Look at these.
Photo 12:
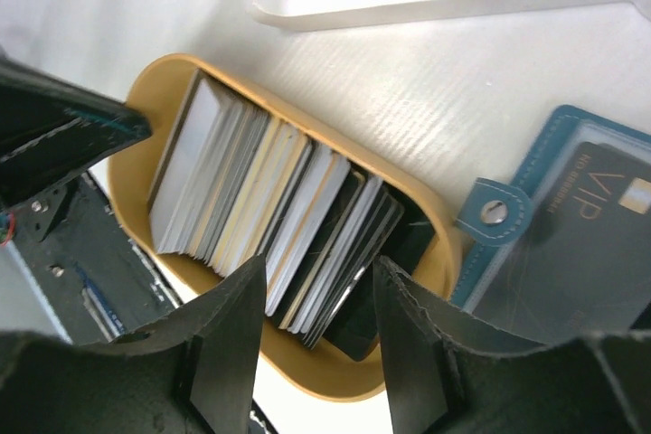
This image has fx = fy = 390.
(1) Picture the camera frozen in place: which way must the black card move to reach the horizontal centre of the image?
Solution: left
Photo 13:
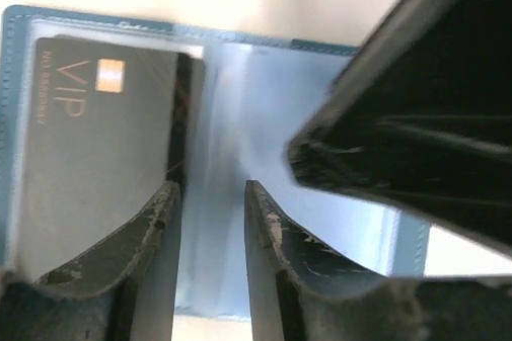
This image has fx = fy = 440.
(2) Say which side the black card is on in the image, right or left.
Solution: left
